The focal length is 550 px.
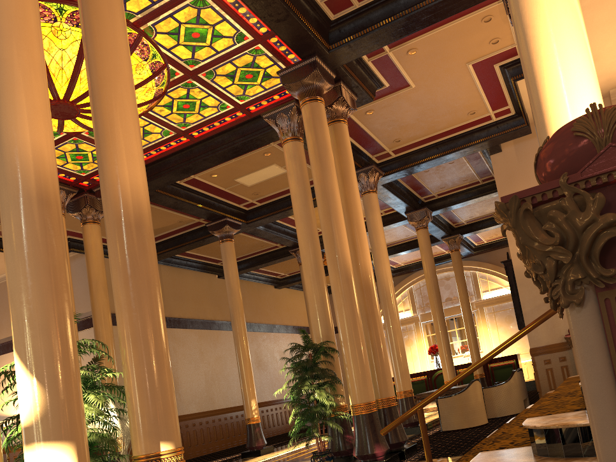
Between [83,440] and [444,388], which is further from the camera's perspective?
[444,388]

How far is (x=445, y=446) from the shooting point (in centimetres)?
811

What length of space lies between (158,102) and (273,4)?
282 centimetres

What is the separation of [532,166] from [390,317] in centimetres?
472

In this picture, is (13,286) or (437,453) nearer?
(13,286)

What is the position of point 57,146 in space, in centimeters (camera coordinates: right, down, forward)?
(-435, -140, 1035)

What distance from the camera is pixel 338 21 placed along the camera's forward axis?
27.2 feet

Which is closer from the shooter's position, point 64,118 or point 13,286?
point 13,286

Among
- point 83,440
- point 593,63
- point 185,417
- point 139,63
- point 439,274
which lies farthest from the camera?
point 439,274

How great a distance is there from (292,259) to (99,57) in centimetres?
1574

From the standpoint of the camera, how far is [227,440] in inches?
693

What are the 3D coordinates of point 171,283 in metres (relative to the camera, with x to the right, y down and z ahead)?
(-4.26, 1.66, 17.67)

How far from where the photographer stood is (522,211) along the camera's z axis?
114cm

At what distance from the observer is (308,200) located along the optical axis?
9.30 meters

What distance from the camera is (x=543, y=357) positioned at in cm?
1159

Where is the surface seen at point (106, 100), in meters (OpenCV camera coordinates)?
(-1.56, -0.98, 4.63)

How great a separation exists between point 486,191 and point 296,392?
1029cm

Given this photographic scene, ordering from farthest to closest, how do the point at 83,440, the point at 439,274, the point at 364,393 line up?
the point at 439,274
the point at 364,393
the point at 83,440

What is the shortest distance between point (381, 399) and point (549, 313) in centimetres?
382

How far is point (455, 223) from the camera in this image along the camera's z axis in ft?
63.4

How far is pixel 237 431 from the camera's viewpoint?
1817 centimetres

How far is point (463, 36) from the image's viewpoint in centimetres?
913

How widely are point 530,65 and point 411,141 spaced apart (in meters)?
9.45
